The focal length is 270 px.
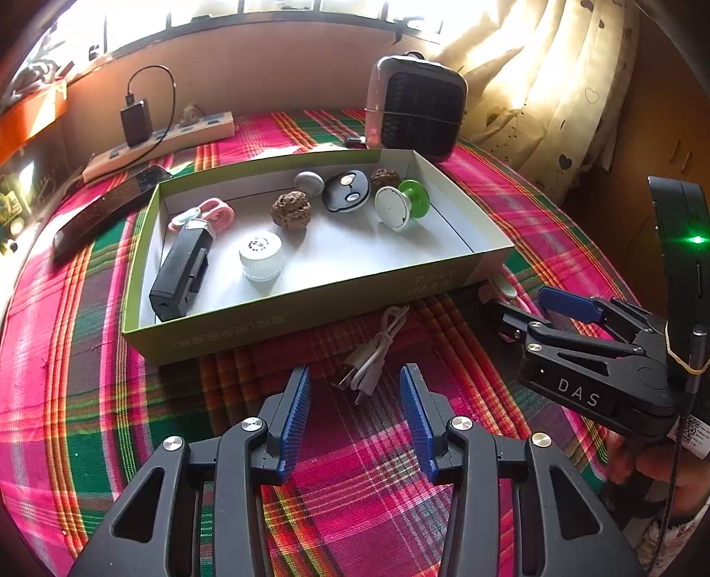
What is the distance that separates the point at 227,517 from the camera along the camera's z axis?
4.1 centimetres

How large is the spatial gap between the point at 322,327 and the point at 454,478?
0.105 m

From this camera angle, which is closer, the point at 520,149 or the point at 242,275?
the point at 242,275

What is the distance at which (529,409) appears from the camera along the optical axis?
0.133 m

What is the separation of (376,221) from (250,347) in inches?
5.41

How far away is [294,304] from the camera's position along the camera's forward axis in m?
0.123

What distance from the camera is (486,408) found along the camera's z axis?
0.133 m

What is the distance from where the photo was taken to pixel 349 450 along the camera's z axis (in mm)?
114

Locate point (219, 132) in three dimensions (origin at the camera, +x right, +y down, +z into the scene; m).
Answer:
(-0.191, -0.239, 0.299)

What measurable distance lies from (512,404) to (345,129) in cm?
41.4

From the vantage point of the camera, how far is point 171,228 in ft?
0.500

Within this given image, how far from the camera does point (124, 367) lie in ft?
0.376

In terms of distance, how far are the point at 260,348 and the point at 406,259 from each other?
0.378 feet

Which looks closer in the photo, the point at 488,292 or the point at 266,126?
the point at 488,292

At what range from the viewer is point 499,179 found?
335 millimetres

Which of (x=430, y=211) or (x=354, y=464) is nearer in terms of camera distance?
(x=354, y=464)

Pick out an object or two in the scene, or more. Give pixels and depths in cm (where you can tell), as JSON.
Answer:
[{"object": "white cap", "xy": [262, 255], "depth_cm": 15.0}, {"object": "green-and-white spool", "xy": [402, 207], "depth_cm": 18.9}, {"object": "coiled white cable", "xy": [375, 351]}, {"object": "dark phone", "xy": [107, 209]}, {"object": "black charger", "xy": [136, 123]}, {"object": "green-sided open box", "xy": [311, 306], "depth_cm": 13.0}]

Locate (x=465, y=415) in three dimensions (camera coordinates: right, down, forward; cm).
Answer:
(5.9, 6.1, 12.9)
